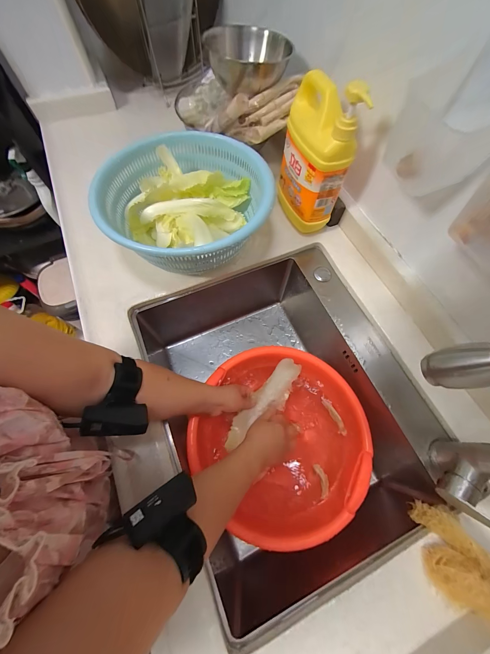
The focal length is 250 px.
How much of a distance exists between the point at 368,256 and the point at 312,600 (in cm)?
57.1

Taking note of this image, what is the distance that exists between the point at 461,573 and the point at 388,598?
0.093 m

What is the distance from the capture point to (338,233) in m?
0.561

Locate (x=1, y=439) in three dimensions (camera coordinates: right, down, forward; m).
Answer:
(-0.179, 0.083, 0.185)

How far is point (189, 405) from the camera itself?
41.3 centimetres

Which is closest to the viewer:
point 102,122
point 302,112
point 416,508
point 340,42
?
point 416,508

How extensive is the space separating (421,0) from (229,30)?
0.326m

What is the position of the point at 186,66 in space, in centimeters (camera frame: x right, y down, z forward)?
(-18.8, -83.7, 80.8)

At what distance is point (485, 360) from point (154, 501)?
306 millimetres

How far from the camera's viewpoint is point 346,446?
1.688 feet

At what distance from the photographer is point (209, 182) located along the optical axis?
486 millimetres

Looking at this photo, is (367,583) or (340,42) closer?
(367,583)

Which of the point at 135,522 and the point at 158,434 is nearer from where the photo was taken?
the point at 135,522

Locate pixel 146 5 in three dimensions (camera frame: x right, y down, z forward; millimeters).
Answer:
(-252, -821, 642)

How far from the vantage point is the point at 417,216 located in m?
0.425

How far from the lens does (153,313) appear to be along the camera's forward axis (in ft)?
1.965

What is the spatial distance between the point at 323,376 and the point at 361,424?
110mm

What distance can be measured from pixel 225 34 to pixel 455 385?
28.23 inches

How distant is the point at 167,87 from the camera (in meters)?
0.787

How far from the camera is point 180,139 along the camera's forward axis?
0.494 metres

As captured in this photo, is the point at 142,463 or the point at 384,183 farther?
the point at 384,183

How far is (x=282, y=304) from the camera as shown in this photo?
715 millimetres

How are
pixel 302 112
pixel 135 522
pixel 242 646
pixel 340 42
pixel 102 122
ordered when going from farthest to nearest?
pixel 102 122
pixel 340 42
pixel 302 112
pixel 242 646
pixel 135 522
